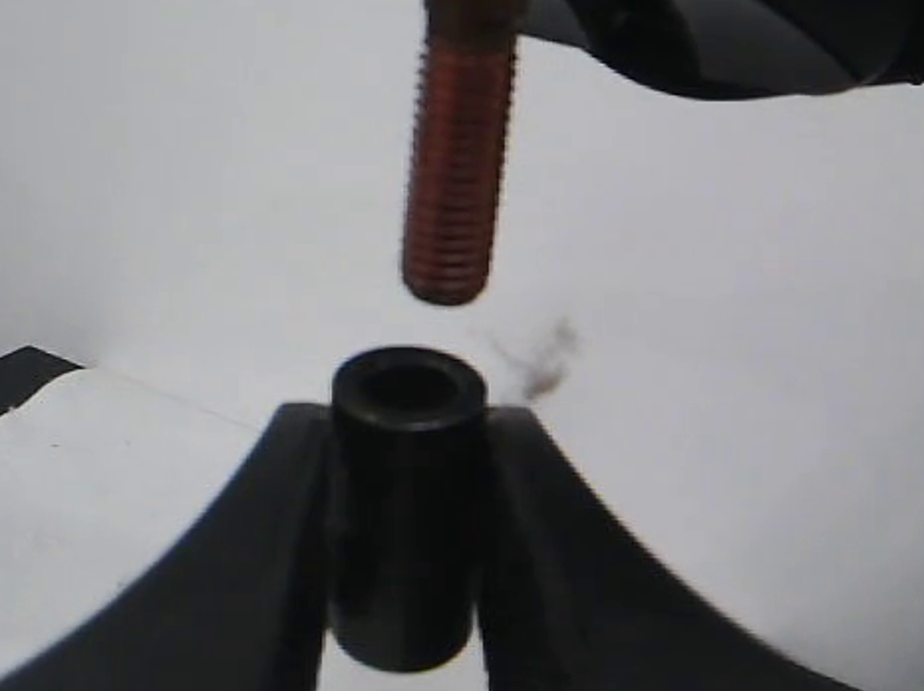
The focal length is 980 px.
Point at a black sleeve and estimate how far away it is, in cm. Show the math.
Pixel: (406, 531)
Edges: (407, 672), (413, 348)
Size in pixels = sqrt((413 - 407)**2 + (672 - 348)**2) = 324 px
Actual size ~ 3.6 cm
Depth = focal length * actual size / size in pixels = 980 * 3.6 / 324 = 10.9 cm
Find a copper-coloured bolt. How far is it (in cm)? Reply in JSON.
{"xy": [460, 106], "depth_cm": 9.2}
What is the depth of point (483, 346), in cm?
72.8
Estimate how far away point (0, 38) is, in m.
0.83
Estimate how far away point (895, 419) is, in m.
0.64
